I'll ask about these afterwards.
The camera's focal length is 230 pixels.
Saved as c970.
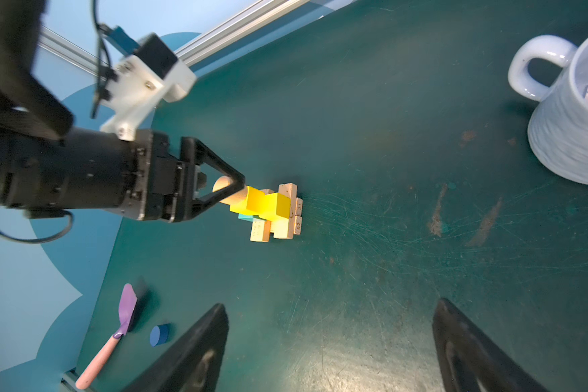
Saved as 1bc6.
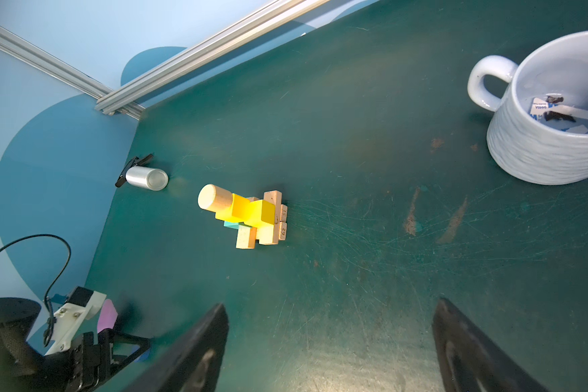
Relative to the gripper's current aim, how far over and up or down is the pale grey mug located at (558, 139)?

right by 7.2 inches / up by 1.5 inches

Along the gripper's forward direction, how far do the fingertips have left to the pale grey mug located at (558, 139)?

4.2 inches

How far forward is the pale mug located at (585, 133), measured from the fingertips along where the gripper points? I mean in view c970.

3.9 inches

